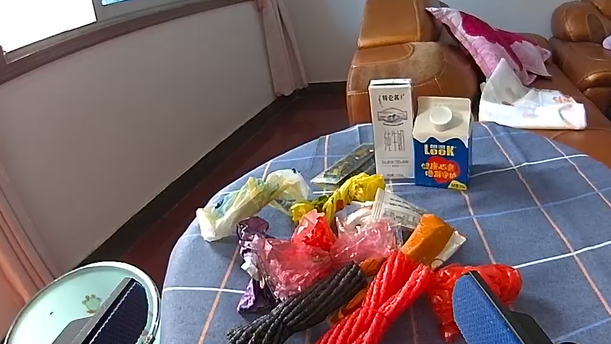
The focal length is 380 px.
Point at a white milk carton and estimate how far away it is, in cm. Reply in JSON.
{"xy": [391, 129], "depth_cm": 47.7}
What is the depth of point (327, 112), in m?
2.66
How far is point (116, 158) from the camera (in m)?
1.48
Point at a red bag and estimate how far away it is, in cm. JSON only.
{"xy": [503, 282], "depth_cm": 26.0}
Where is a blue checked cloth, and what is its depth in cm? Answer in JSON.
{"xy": [576, 223], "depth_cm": 33.3}
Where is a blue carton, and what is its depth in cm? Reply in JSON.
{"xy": [443, 150], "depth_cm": 44.5}
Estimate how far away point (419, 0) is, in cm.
143.0
